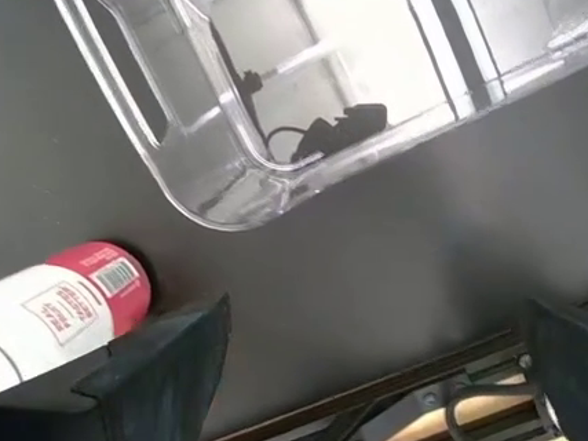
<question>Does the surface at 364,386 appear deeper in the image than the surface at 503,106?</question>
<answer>yes</answer>
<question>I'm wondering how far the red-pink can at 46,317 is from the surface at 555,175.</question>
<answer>11.4 in</answer>
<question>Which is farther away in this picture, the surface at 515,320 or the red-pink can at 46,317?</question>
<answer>the surface at 515,320</answer>
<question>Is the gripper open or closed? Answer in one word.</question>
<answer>Open</answer>
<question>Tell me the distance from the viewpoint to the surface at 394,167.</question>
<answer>10.8 in</answer>
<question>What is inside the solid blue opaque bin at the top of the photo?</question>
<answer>The bin is clear, not blue; it holds a small black object.</answer>
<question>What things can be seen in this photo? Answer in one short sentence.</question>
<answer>A clear plastic bin with a black item in it, a red and white can-like container, dark gripper fingers and some cables are on or above a dark surface.</answer>
